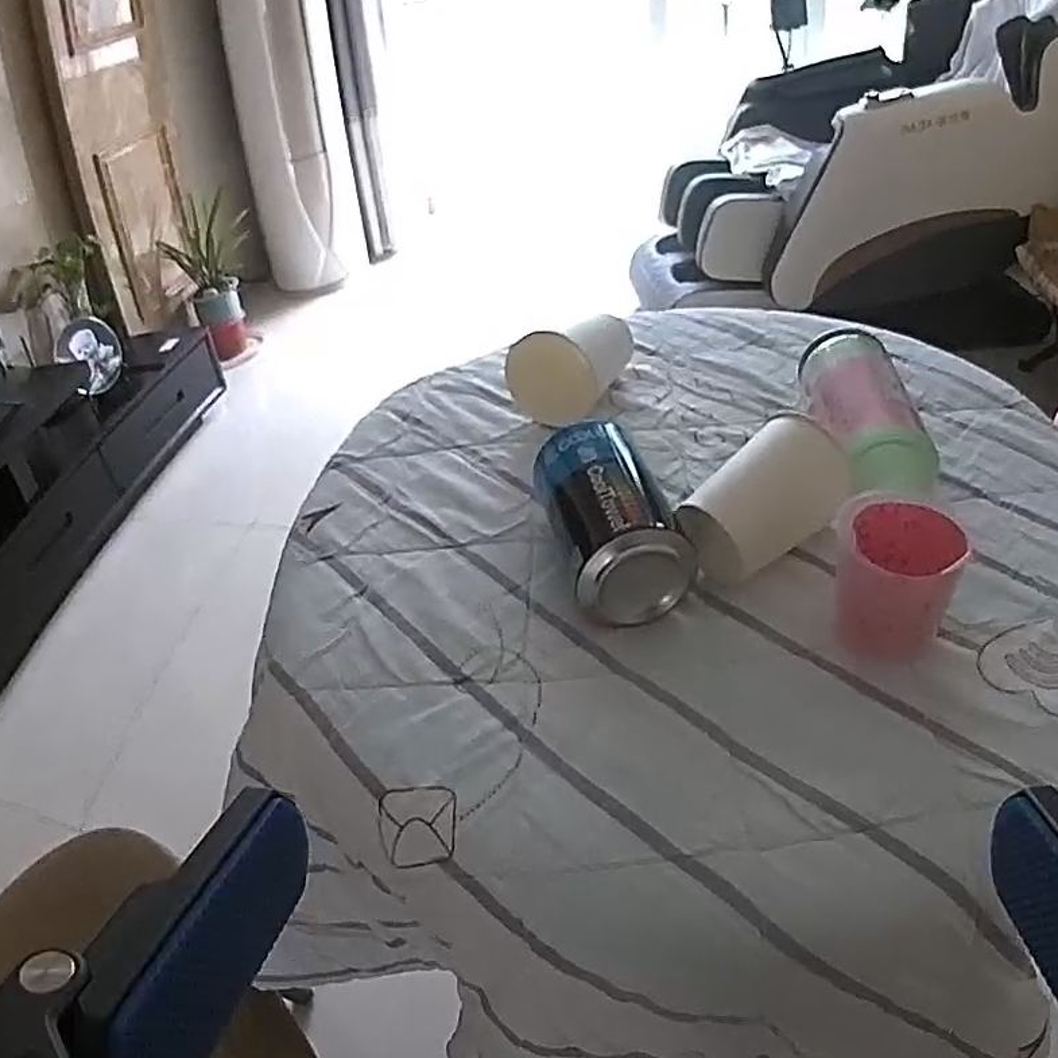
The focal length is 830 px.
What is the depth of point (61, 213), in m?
1.704
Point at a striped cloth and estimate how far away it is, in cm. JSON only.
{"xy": [696, 856], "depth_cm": 33.2}
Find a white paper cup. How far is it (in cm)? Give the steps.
Location: (785, 485)
Edge pixels: (701, 563), (833, 440)
Span in the image = √((833 − 701)² + (563 − 440)²) = 180 px
Actual span ≈ 10.0 cm
Distance = focal length × actual span ÷ span in the image = 830 × 10.0 ÷ 180 = 46.1 cm
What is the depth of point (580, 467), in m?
0.448
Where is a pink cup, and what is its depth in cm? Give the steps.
Location: (913, 539)
Edge pixels: (903, 495), (903, 659)
Span in the image = 659 − 495 = 164 px
Actual span ≈ 8.3 cm
Distance = focal length × actual span ÷ span in the image = 830 × 8.3 ÷ 164 = 42.0 cm
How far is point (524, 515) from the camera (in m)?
0.510
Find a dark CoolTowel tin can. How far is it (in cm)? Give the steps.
Location: (597, 491)
Edge pixels: (570, 546), (657, 495)
Span in the image = √((657 − 570)² + (546 − 495)²) = 101 px
Actual span ≈ 5.1 cm
Distance = focal length × actual span ÷ span in the image = 830 × 5.1 ÷ 101 = 41.9 cm
